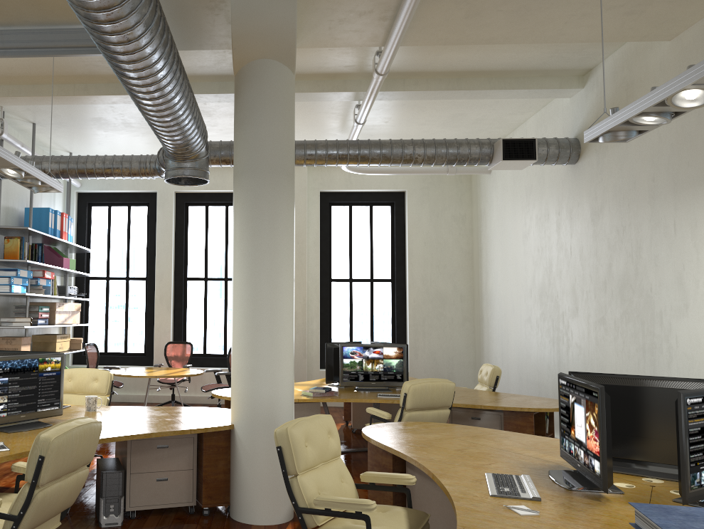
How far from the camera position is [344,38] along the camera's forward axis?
5.83 m

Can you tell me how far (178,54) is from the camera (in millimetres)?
4754

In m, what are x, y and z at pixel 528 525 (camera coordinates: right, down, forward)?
(0.73, 1.11, 2.87)

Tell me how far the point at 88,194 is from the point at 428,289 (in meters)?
6.64

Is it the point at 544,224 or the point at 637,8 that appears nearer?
the point at 637,8

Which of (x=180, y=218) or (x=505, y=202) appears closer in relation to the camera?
(x=505, y=202)

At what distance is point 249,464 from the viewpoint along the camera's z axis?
4877 millimetres

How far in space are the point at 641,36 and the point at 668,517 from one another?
201 inches

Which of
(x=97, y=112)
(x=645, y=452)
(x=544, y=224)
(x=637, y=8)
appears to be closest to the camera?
(x=645, y=452)

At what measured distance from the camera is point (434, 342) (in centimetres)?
1185

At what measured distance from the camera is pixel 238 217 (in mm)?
5102

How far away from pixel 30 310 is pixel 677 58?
820 cm

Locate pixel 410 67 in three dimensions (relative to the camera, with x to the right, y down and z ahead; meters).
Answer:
(0.64, -2.23, 7.43)

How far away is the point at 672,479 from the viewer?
3.84 metres

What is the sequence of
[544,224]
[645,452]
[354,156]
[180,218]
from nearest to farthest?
1. [645,452]
2. [354,156]
3. [544,224]
4. [180,218]

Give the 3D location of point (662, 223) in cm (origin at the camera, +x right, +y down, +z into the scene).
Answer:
(281, -38, 648)

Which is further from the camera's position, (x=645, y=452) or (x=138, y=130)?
(x=138, y=130)

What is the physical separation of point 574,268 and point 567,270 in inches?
7.5

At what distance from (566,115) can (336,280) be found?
5095mm

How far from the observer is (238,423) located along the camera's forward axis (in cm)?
495

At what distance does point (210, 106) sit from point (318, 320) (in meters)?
4.72

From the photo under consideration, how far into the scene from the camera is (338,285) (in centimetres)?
1958

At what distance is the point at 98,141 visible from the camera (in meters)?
9.75
